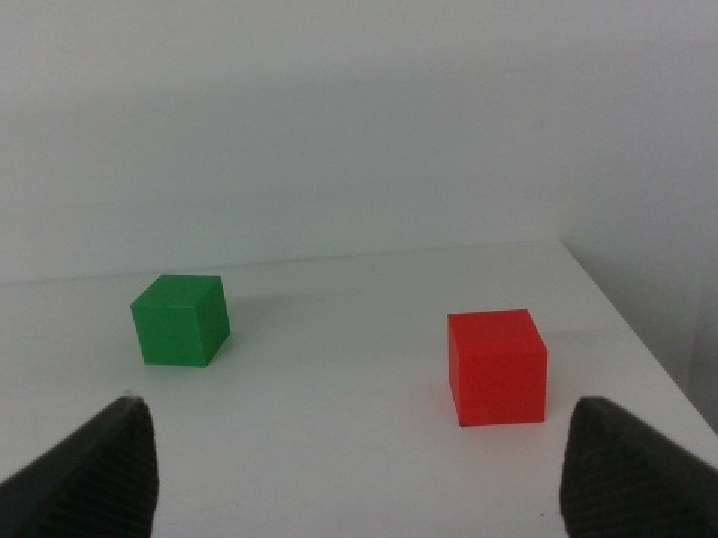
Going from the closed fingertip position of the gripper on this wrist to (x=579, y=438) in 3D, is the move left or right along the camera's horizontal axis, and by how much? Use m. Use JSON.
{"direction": "right", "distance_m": 0.037}

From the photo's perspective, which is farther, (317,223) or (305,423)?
(317,223)

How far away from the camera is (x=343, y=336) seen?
51.1cm

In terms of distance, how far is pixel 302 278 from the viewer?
60.9 cm

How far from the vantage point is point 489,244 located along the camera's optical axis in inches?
25.48

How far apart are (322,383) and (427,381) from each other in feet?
0.230

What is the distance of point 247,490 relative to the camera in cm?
36.7

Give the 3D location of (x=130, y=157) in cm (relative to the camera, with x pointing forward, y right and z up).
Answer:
(58.7, -20.2, 9.9)

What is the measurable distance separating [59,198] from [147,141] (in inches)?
3.98

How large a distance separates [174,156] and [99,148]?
2.57 inches

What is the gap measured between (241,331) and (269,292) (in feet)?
0.216

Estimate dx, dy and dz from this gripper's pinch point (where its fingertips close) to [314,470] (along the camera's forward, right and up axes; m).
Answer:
(0.261, -0.024, -0.081)

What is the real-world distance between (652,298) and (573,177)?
15.5 cm

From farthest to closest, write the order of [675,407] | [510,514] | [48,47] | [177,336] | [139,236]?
[139,236] > [48,47] > [177,336] > [675,407] > [510,514]

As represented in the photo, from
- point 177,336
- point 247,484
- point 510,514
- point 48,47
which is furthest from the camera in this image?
point 48,47

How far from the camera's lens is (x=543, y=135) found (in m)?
0.604

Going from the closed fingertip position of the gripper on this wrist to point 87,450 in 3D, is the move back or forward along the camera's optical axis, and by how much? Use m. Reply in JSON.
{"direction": "back", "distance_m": 0.028}

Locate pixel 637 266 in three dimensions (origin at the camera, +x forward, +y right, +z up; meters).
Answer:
(0.664, 0.264, 0.002)

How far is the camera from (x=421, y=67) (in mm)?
571

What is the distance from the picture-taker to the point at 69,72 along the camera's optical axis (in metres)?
0.551

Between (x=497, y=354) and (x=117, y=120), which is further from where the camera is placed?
(x=117, y=120)

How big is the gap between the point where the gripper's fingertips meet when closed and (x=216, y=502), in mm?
269

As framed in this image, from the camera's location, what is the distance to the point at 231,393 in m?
0.454

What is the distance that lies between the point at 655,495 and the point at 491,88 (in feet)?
1.732

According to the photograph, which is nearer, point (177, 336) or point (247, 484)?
point (247, 484)

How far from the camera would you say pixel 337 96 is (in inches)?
22.66

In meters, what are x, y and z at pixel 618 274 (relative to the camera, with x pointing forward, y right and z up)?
(0.667, 0.247, -0.005)
